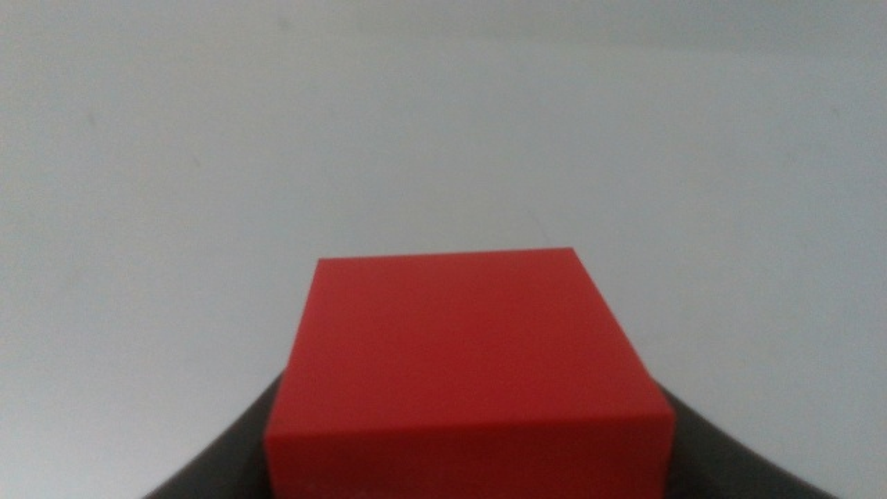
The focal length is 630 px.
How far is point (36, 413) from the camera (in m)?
0.24
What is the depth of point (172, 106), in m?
0.21
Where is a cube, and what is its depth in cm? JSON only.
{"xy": [464, 368], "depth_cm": 8.7}
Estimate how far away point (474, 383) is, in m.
0.08
